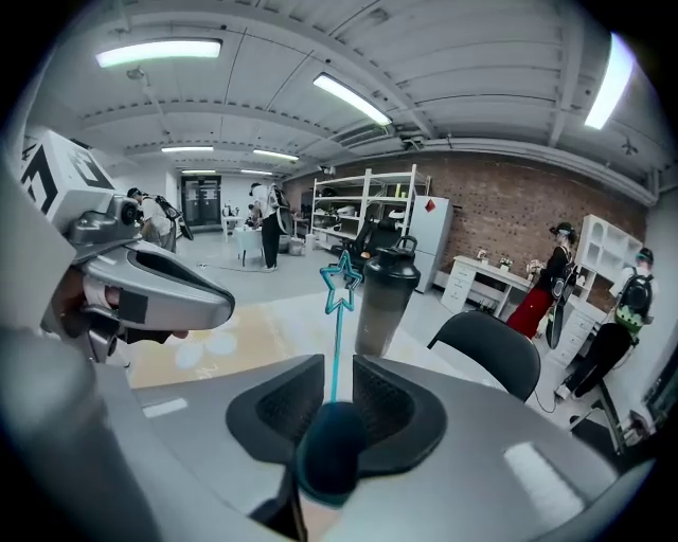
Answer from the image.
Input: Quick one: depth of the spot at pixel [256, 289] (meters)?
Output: 2.111 m.
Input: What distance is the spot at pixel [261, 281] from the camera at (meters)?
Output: 2.346 m.
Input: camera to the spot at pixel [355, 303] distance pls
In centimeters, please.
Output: 49.9 cm.
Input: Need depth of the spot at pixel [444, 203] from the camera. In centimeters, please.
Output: 190.2 cm.
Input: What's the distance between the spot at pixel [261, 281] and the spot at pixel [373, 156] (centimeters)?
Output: 353.8 cm.
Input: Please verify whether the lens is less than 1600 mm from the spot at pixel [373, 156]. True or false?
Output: False.
